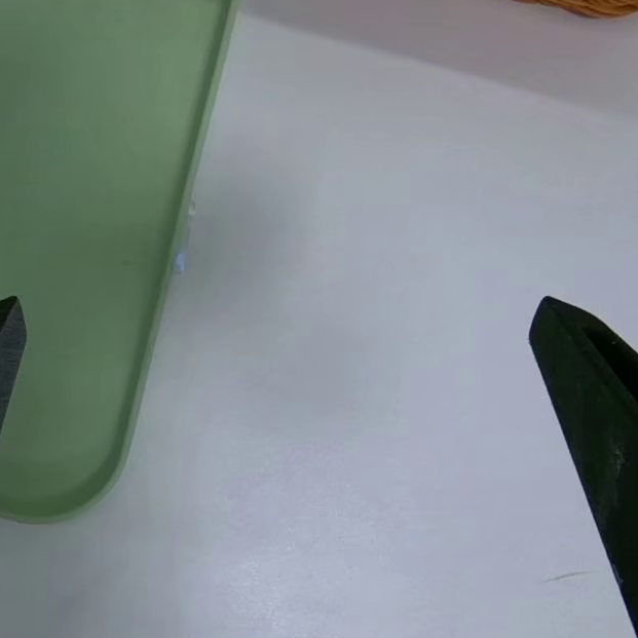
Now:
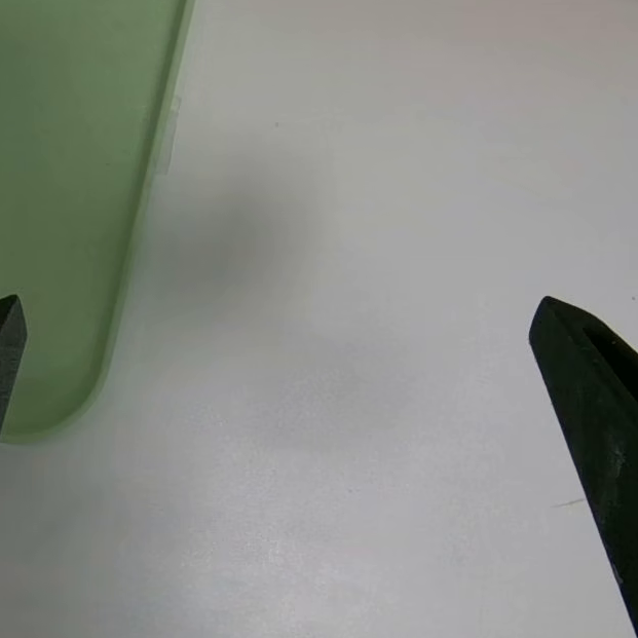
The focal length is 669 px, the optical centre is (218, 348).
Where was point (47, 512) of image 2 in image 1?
[67, 585]
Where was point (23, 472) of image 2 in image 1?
[45, 547]
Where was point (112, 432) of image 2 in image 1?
[128, 510]
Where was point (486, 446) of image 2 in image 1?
[476, 525]
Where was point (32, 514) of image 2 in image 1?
[53, 587]
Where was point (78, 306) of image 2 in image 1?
[99, 394]
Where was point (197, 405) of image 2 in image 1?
[207, 486]
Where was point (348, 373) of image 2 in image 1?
[348, 456]
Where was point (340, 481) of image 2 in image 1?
[340, 557]
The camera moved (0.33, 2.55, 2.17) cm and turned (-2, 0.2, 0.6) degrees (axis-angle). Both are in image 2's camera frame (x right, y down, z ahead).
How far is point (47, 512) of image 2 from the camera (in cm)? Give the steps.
Same point in image 1: (67, 585)
Lens distortion: small
Corrected for the turn = (67, 585) rotated by (2, -0.2, -0.6) degrees = (69, 561)
Parallax in y = 561 - 512 = 49 px
Pixels from centre = 561 - 348 = 213 px
Depth = (focal length * move down - pixels from centre * move ahead) / parallax = (669 * 2.55 - 213 * 2.17) / 49 = (1705.95 - 462.21) / 49 = 1243.74 / 49 = 25.4 cm
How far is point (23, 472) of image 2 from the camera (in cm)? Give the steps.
Same point in image 1: (45, 547)
Lens distortion: small
Corrected for the turn = (45, 547) rotated by (2, -0.2, -0.6) degrees = (46, 524)
Parallax in y = 524 - 472 = 52 px
Pixels from centre = 524 - 348 = 176 px
Depth = (focal length * move down - pixels from centre * move ahead) / parallax = (669 * 2.55 - 176 * 2.17) / 52 = (1705.95 - 381.92) / 52 = 1324.03 / 52 = 25.5 cm
